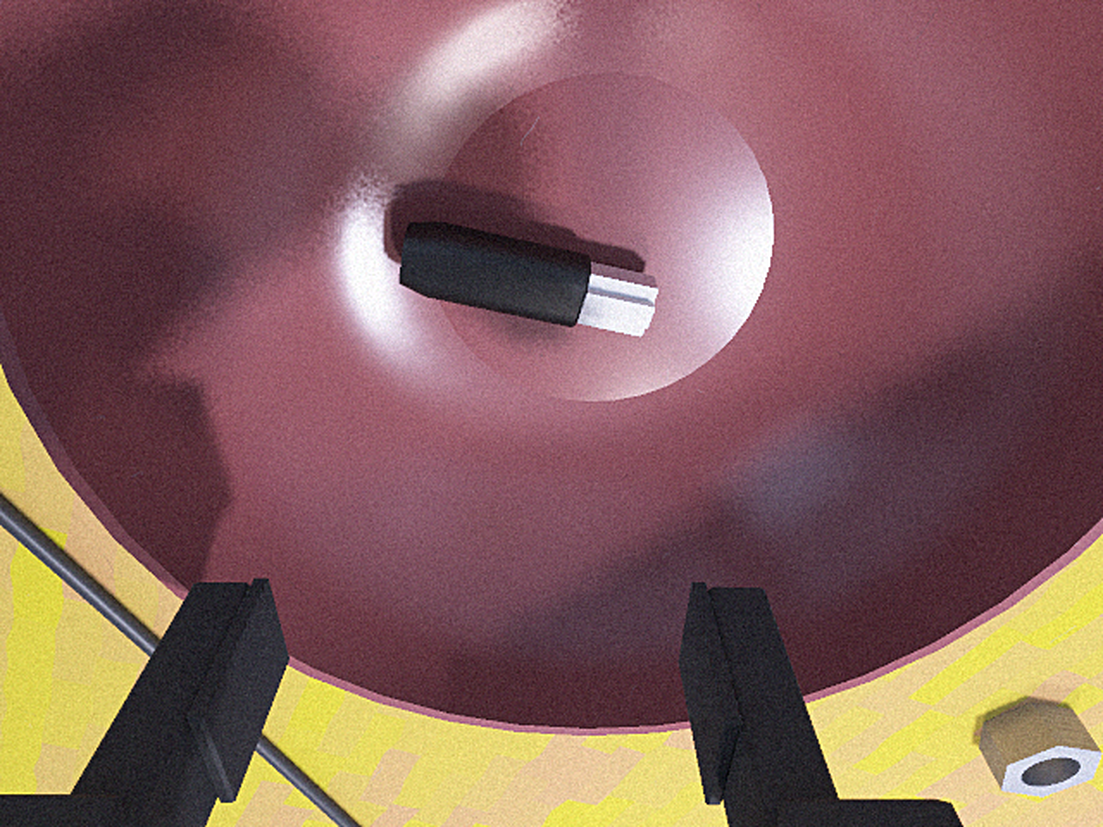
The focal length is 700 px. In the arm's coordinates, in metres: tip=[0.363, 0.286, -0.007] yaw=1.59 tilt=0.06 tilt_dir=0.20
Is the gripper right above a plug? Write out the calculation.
Plug: pixel (523, 278)
Going straight down, the gripper lands at: (499, 413)
Gap right in the picture: about 0.007 m
Gap up in the picture: about 0.041 m
Picture right, in the arm's axes = (cos(yaw), sin(yaw)) = (cos(1.59), sin(1.59)) = (-0.019, 1.000)
Picture up, in the arm's axes = (-sin(yaw), cos(yaw)) = (-1.000, -0.019)
Move = gap right * picture right + gap up * picture up = 0.007 * (-0.019, 1.000) + 0.041 * (-1.000, -0.019) = (-0.041, 0.006) m
Target = tip + move = (0.363, 0.286) + (-0.041, 0.006) = (0.322, 0.292) m
Length of the move = sqrt((-0.041)^2 + 0.006^2) = 0.041 m
Lined up (within 0.02 m)? 0.041 >= 0.02, so no
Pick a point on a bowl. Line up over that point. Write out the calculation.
Bowl: pixel (538, 466)
Going straight down, the gripper lands at: (499, 413)
Gap right in the picture: about 0.010 m
Gap up in the picture: about -0.014 m
Picture right, in the arm's axes = (cos(yaw), sin(yaw)) = (cos(1.59), sin(1.59)) = (-0.019, 1.000)
Picture up, in the arm's axes = (-sin(yaw), cos(yaw)) = (-1.000, -0.019)
Move = gap right * picture right + gap up * picture up = 0.010 * (-0.019, 1.000) + (-0.014) * (-1.000, -0.019) = (0.014, 0.010) m
Target = tip + move = (0.363, 0.286) + (0.014, 0.010) = (0.377, 0.296) m
Length of the move = sqrt(0.014^2 + 0.010^2) = 0.017 m
Lined up before the move (within 0.02 m)? 0.017 < 0.02, so yes
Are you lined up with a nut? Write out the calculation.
Nut: pixel (1038, 741)
Going straight down, the gripper lands at: (499, 413)
Gap right in the picture: about 0.188 m
Gap up in the picture: about -0.138 m
Picture right, in the arm's axes = (cos(yaw), sin(yaw)) = (cos(1.59), sin(1.59)) = (-0.019, 1.000)
Picture up, in the arm's axes = (-sin(yaw), cos(yaw)) = (-1.000, -0.019)
Move = gap right * picture right + gap up * picture up = 0.188 * (-0.019, 1.000) + (-0.138) * (-1.000, -0.019) = (0.134, 0.191) m
Target = tip + move = (0.363, 0.286) + (0.134, 0.191) = (0.497, 0.477) m
Length of the move = sqrt(0.134^2 + 0.191^2) = 0.233 m
Lined up (within 0.02 m)? 0.233 >= 0.02, so no
